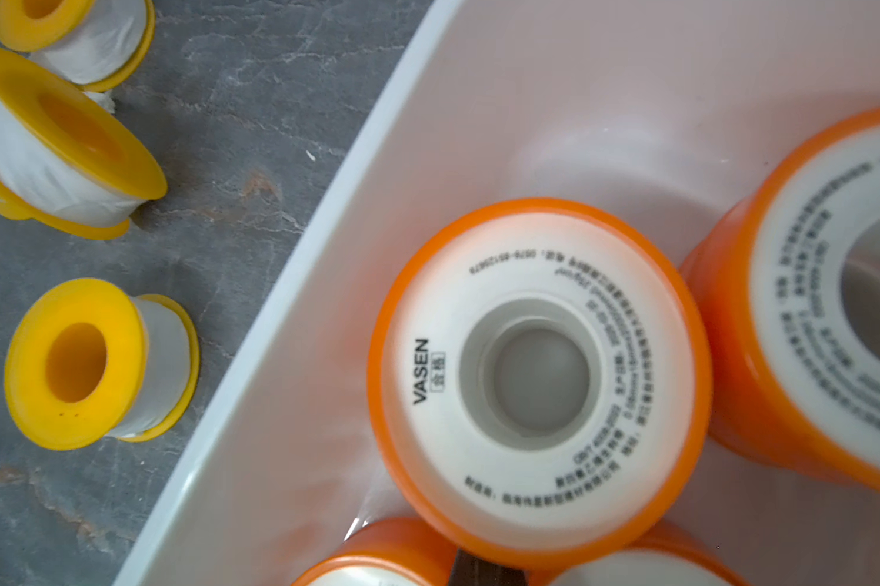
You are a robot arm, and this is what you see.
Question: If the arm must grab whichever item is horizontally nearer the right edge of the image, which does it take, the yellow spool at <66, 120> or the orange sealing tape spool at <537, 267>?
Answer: the orange sealing tape spool

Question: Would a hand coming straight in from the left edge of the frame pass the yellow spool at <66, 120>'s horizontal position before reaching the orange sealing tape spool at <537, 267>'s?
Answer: yes

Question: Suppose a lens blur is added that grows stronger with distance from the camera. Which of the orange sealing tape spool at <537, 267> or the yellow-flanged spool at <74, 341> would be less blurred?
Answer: the orange sealing tape spool

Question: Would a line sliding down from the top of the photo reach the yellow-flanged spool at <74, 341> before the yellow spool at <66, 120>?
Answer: no

